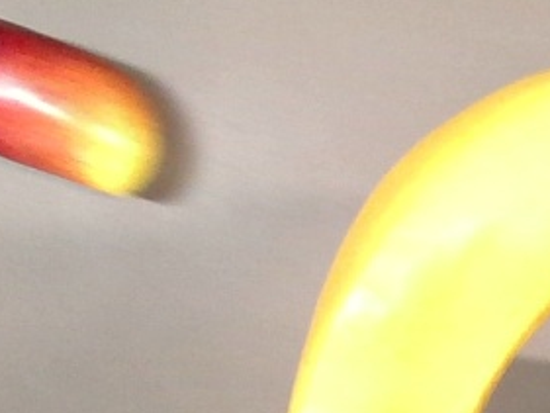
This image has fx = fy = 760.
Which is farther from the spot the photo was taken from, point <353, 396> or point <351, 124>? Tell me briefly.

Point <351, 124> is farther.

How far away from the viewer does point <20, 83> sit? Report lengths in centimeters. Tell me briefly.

Maybe 38.1 cm.

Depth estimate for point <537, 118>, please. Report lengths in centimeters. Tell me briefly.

13.0 cm.

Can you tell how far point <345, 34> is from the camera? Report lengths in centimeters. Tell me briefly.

I'd say 39.1 cm.

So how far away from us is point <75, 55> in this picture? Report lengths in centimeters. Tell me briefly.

Roughly 39.0 cm.

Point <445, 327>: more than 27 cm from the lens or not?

no

